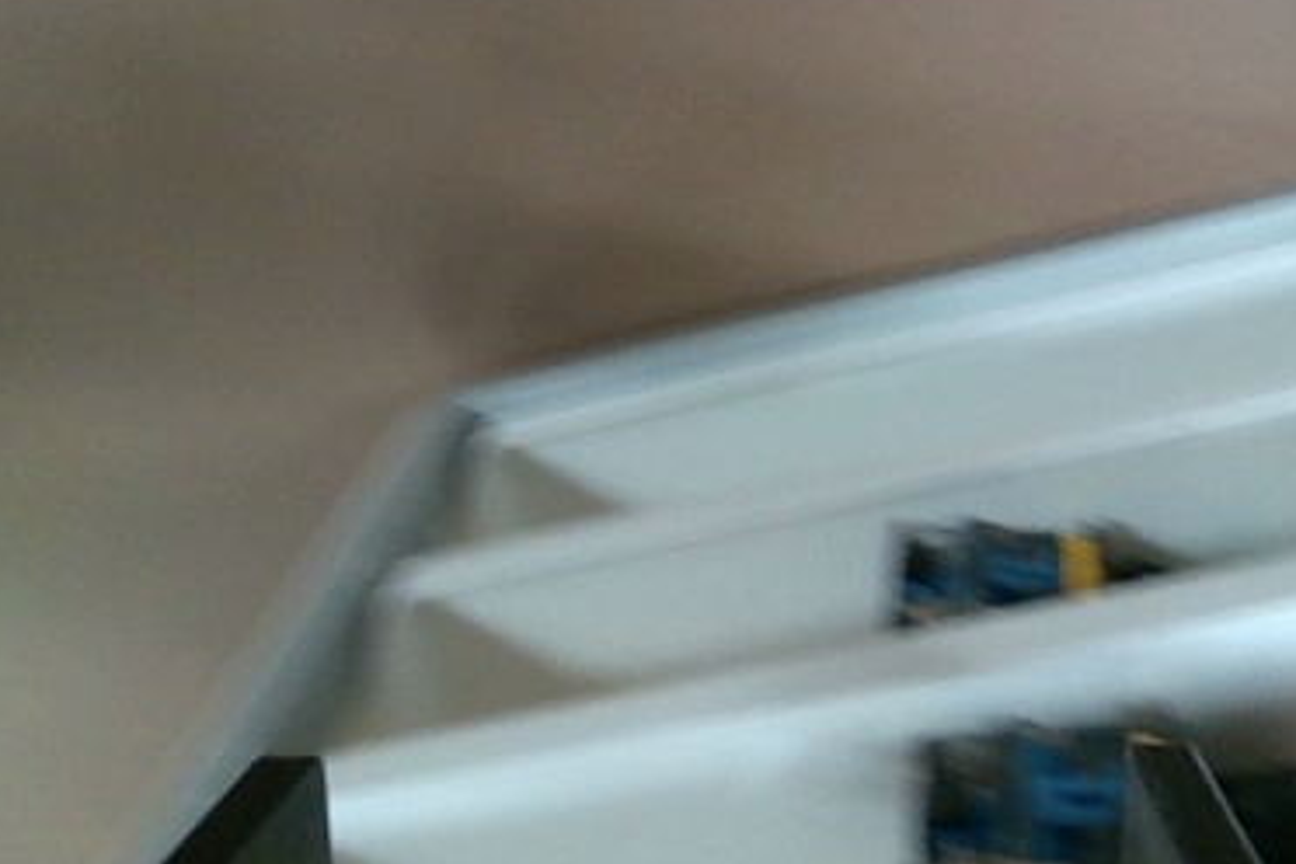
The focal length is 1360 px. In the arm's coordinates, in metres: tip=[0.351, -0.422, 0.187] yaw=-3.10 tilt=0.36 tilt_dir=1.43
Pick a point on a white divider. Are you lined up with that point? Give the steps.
White divider: pixel (618, 600)
Going straight down, the gripper lands at: (826, 190)
Gap right in the image ≈ -0.038 m
Gap up in the image ≈ -0.053 m
Image right, in the arm's axes = (cos(yaw), sin(yaw)) = (cos(-3.10), sin(-3.10)) = (-0.999, -0.042)
Image up, in the arm's axes = (-sin(yaw), cos(yaw)) = (0.042, -0.999)
Move = gap right · image right + gap up · image up = -0.038 · (-0.999, -0.042) + (-0.053) · (0.042, -0.999) = (0.036, 0.055) m
Goal = tip + move = (0.351, -0.422) + (0.036, 0.055) = (0.387, -0.367) m
Length of the move = √(0.036² + 0.055²) = 0.066 m
Lined up (within 0.02 m)? 0.066 ≥ 0.02, so no
